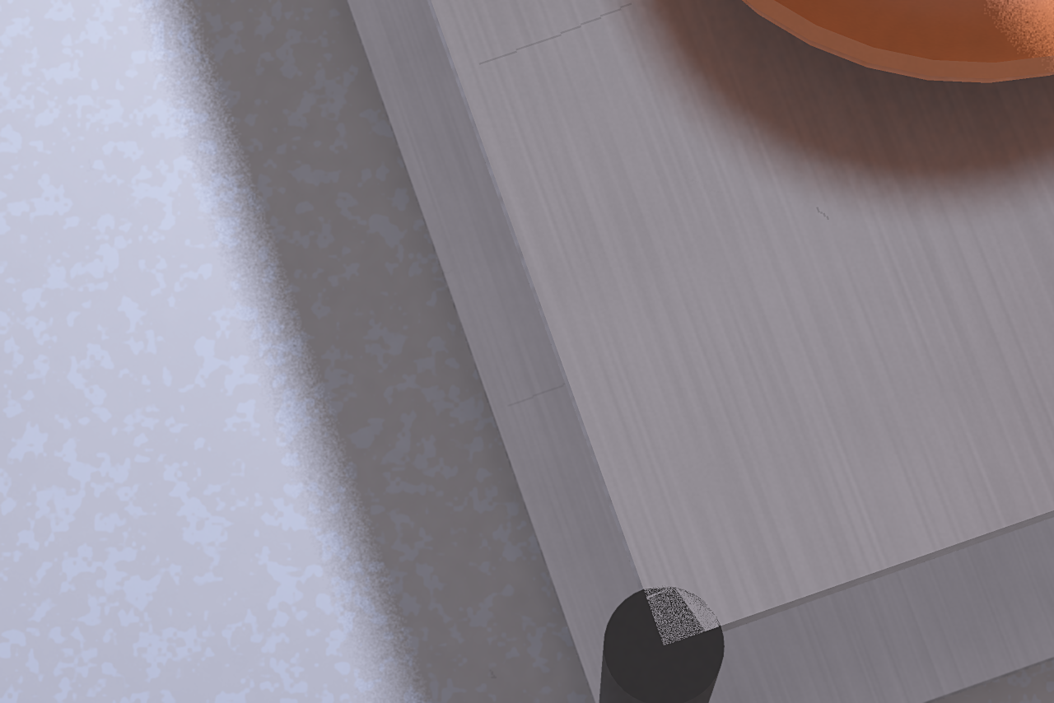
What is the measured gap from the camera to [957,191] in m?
0.549

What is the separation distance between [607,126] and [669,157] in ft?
0.043

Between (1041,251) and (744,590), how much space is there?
8.4 cm

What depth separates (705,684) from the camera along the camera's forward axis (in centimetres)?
52.6

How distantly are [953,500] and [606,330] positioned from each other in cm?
7.0

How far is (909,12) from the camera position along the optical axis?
549mm

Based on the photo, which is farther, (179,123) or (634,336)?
(179,123)

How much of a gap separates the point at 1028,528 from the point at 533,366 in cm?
14.3

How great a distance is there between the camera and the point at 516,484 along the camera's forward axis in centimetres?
82.5

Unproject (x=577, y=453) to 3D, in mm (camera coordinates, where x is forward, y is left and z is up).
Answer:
(818, -14, -28)

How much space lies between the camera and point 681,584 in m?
0.531

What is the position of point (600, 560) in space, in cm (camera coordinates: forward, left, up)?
(81.1, -2.0, -5.7)

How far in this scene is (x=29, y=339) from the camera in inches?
32.97

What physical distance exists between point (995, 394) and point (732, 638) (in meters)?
0.277

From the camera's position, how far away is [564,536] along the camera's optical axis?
81.2 cm

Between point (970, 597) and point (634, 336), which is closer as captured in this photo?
point (634, 336)

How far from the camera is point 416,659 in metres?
0.813

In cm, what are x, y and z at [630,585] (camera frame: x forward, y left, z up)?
(80.9, -2.8, -6.4)

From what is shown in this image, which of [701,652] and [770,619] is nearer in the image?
[701,652]

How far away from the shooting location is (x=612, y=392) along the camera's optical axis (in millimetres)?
540

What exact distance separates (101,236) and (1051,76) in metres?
0.365
